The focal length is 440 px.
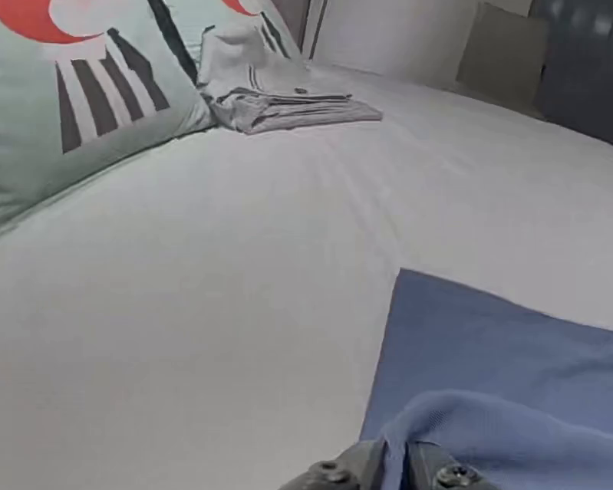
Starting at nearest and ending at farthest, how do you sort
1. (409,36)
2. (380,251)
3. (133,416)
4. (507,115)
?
(133,416)
(380,251)
(507,115)
(409,36)

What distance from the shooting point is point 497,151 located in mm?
778

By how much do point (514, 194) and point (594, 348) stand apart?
0.34 metres

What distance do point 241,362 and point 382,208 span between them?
278 mm

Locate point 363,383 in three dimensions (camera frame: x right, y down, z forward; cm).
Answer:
(3.7, 9.5, 28.8)

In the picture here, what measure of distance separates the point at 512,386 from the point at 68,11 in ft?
2.08

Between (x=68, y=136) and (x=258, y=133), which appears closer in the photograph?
(x=68, y=136)

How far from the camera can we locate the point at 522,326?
34.6 cm

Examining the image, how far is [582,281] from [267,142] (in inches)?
18.70

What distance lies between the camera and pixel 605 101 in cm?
228.9

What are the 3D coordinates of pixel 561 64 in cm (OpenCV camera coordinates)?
(155.7, -118.8, 229.2)

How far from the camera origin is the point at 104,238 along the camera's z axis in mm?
400

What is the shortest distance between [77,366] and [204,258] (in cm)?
15.2

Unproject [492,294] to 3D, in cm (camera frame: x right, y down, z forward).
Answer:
(17.3, 4.7, 38.2)

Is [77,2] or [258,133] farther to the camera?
[258,133]

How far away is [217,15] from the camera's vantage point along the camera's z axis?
2.601 ft

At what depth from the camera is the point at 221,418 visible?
0.840 feet

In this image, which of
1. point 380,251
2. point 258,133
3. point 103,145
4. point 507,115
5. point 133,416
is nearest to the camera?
point 133,416

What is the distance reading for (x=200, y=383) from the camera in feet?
0.91

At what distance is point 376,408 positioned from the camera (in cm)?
27.0

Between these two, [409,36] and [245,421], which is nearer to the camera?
[245,421]

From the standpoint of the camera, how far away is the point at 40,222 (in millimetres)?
411

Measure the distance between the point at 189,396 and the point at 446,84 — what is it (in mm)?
2771
